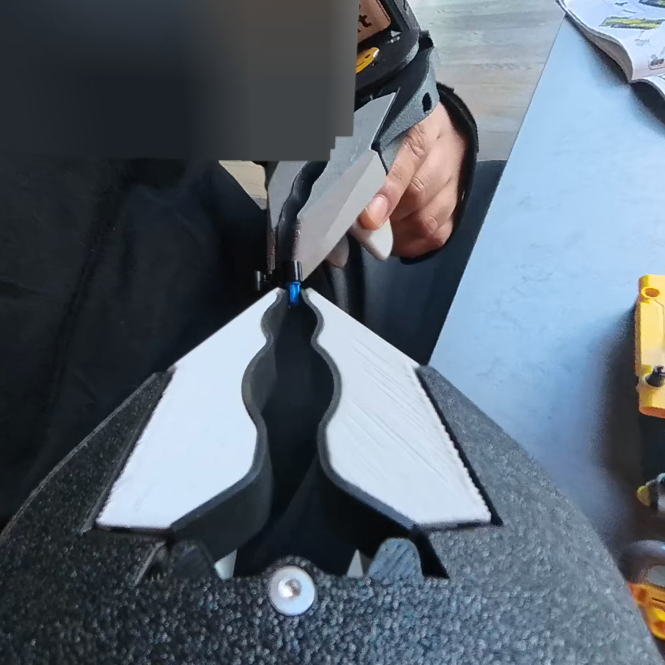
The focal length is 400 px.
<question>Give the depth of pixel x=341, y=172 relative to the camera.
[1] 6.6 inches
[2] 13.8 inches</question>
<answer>[1]</answer>
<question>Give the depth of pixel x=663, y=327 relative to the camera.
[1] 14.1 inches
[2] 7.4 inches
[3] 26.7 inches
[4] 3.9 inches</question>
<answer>[2]</answer>
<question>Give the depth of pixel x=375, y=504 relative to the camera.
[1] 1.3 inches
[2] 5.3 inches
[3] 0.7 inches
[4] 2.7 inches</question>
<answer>[4]</answer>
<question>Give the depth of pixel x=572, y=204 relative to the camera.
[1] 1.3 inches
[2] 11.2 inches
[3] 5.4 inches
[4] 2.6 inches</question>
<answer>[2]</answer>
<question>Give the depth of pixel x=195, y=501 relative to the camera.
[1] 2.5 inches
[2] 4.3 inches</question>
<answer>[1]</answer>
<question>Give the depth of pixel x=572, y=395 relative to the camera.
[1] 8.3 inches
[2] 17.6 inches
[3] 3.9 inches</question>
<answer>[1]</answer>
